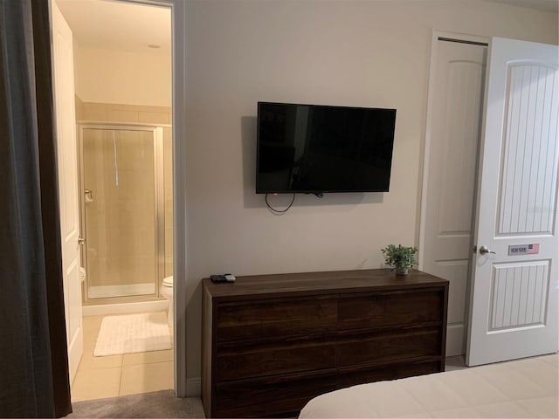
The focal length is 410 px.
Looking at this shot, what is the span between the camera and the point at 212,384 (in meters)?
2.21

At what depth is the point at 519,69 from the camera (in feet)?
9.52

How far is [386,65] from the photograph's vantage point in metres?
2.74

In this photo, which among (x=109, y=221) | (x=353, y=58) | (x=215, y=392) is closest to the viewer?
(x=215, y=392)

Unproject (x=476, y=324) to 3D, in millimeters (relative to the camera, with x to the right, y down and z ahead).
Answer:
(1436, 837, 2998)

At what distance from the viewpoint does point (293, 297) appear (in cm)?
230

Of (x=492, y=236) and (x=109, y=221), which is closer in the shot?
(x=492, y=236)

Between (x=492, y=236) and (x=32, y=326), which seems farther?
(x=492, y=236)

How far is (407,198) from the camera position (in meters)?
2.91

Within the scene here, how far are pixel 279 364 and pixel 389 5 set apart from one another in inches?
92.2

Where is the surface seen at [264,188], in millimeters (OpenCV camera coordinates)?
(-92, -129, 2473)

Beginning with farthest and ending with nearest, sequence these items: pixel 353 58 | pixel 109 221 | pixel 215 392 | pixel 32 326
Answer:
1. pixel 109 221
2. pixel 353 58
3. pixel 215 392
4. pixel 32 326

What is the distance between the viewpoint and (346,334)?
2422 mm

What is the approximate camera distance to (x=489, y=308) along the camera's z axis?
3.03 meters

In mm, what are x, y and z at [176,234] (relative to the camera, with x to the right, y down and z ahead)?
(-613, 149, 2457)

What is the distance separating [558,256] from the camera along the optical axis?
318cm

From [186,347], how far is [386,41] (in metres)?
2.37

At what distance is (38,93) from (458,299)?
3.05 m

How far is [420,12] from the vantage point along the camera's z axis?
2.76 m

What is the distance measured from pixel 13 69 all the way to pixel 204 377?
1878 millimetres

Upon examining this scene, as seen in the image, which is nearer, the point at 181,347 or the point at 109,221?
the point at 181,347

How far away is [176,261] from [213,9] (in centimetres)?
149

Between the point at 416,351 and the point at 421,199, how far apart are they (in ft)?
3.40
